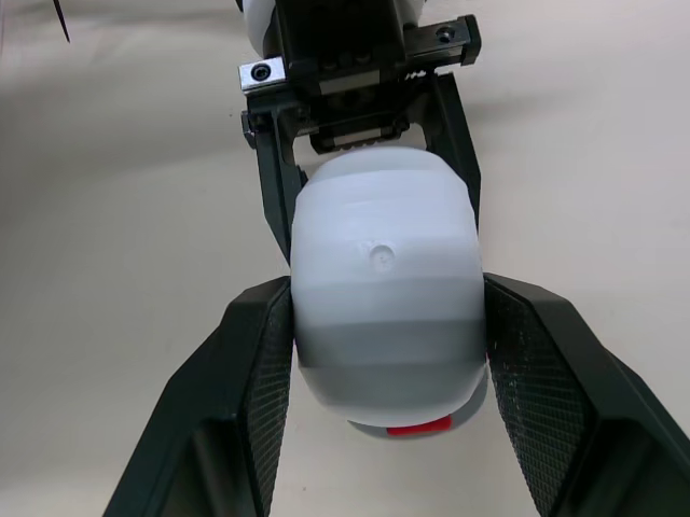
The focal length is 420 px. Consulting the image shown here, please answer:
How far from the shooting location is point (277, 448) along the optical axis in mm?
77

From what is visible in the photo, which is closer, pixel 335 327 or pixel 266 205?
pixel 335 327

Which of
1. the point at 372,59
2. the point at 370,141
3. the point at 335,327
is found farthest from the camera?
the point at 370,141

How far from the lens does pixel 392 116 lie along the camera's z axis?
0.539ft

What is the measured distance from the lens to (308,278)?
0.298 feet

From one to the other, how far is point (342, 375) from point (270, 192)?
0.076 meters

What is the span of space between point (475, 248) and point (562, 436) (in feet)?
0.139

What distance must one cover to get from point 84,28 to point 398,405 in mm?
308

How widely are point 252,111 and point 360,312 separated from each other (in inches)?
3.51

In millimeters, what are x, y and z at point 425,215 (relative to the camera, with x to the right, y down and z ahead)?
(17, -9, 90)

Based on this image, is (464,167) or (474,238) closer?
(474,238)

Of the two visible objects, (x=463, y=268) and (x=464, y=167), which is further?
(x=464, y=167)

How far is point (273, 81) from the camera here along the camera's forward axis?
0.447 ft

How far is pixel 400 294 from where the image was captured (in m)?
0.085

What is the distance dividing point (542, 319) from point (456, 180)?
4.4 centimetres

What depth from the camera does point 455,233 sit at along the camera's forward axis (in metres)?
0.090

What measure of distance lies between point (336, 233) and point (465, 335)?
0.035 metres

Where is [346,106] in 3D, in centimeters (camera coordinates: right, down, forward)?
(0.0, -5.7, 15.5)

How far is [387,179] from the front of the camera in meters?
0.095

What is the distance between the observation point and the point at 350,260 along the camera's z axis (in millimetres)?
87

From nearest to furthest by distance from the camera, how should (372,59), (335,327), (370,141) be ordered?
(335,327)
(372,59)
(370,141)

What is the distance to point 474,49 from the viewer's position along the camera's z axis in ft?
0.446

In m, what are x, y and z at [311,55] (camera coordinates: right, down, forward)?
(-0.011, -0.062, 0.126)
